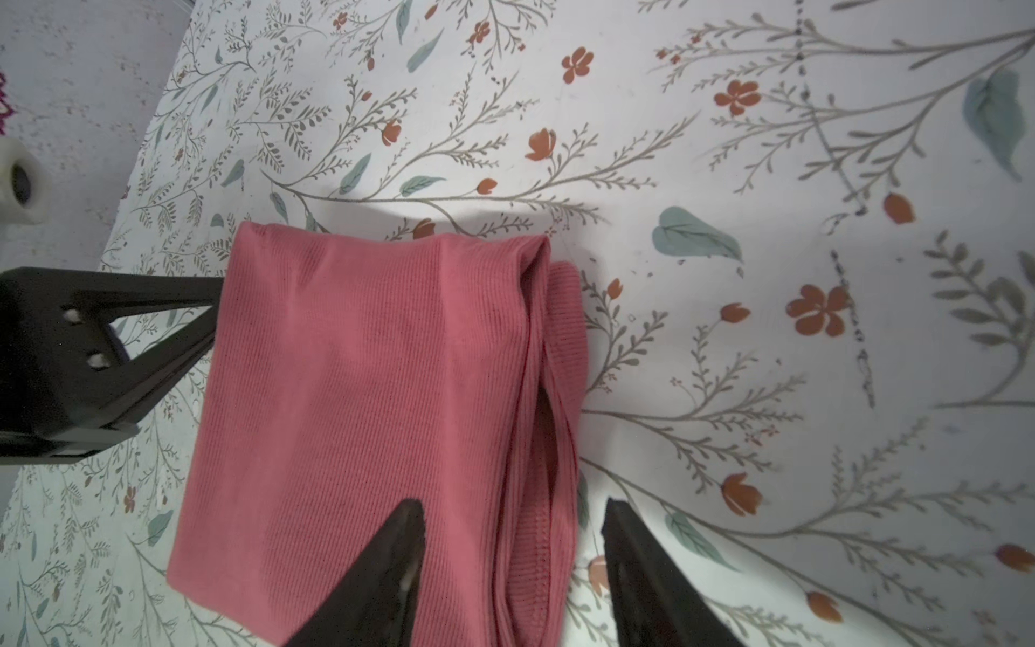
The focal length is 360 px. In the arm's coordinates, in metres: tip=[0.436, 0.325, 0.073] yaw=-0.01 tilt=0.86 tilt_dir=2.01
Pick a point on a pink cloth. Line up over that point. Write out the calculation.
Pink cloth: pixel (397, 380)
Spot straight below the gripper: (562, 495)
Error right in the image ≈ -0.063 m
Error up in the image ≈ 0.039 m
Image right, in the arm's axes = (cos(yaw), sin(yaw)) = (cos(-0.01), sin(-0.01)) = (1.000, -0.010)
Image up, in the arm's axes = (-sin(yaw), cos(yaw)) = (0.010, 1.000)
Move = error right × image right + error up × image up = -0.063 × (1.000, -0.010) + 0.039 × (0.010, 1.000) = (-0.063, 0.040) m
New position = tip + move = (0.436, 0.325) + (-0.063, 0.040) = (0.373, 0.365) m
Length of the move = √((-0.063)² + 0.040²) = 0.075 m
Lined up already (within 0.02 m)? 0.075 ≥ 0.02, so no
